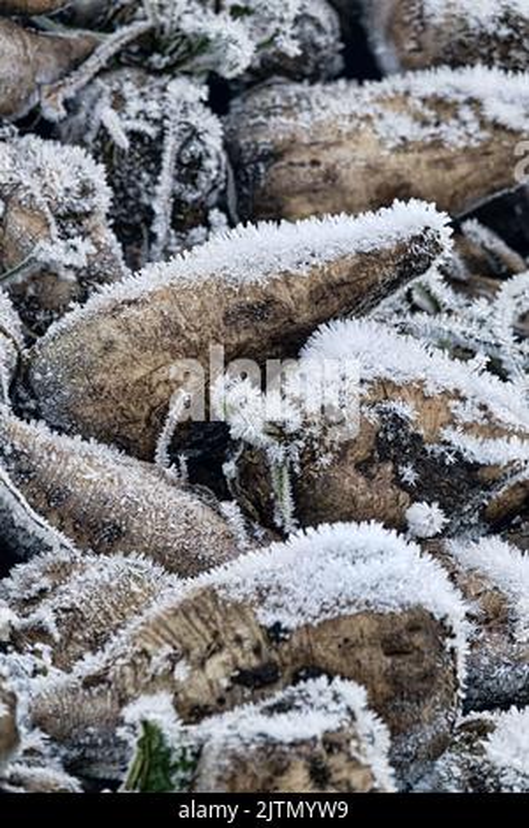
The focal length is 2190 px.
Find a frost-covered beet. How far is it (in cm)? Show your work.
Pixel: (283, 642)
Edge pixels: (32, 691), (462, 610)
Size in pixels = sqrt((462 - 32)^2 + (691 - 610)^2) = 438 px
Real size ≈ 20.0 cm
Distance = focal length * real size / size in pixels = 2190 * 20.0 / 438 = 100.0 cm
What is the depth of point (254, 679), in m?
0.985
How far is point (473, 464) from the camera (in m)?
1.142
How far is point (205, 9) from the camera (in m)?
1.324
